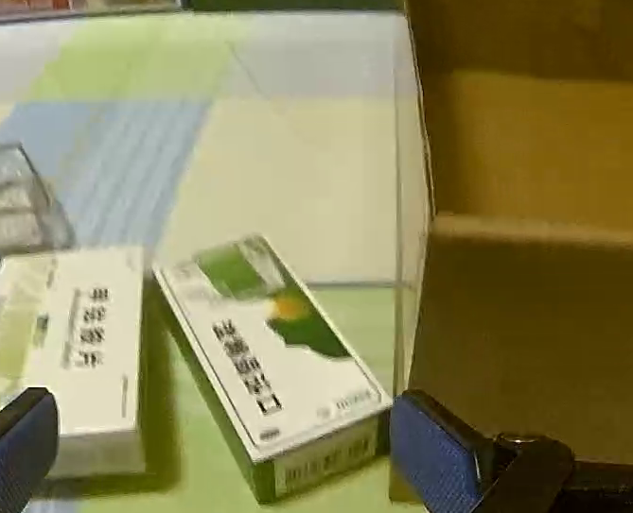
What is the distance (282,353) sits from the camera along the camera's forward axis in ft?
0.86

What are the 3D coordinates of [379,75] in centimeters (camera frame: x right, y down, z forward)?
(4.5, -12.4, 47.9)

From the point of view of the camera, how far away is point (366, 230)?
0.36 metres

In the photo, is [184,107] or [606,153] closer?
[606,153]

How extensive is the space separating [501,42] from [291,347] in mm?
296

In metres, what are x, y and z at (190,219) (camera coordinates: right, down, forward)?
(-0.066, -0.019, 0.367)

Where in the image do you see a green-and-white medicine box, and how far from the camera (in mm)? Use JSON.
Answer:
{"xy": [272, 344], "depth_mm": 266}

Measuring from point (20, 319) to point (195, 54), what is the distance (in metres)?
0.30

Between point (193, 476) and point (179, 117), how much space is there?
25.8cm

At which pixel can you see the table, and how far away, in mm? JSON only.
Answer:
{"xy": [131, 109], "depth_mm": 451}

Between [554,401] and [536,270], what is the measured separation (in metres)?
0.05

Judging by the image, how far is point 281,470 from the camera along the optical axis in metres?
0.24

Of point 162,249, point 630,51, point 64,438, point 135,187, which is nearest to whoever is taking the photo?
point 64,438

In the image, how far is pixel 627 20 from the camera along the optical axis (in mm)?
433

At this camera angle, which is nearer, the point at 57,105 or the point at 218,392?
the point at 218,392

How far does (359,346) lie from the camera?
30.4 cm

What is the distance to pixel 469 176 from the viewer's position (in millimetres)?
390

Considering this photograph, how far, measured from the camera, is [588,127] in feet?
1.41

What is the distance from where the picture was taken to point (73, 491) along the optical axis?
24.5 cm
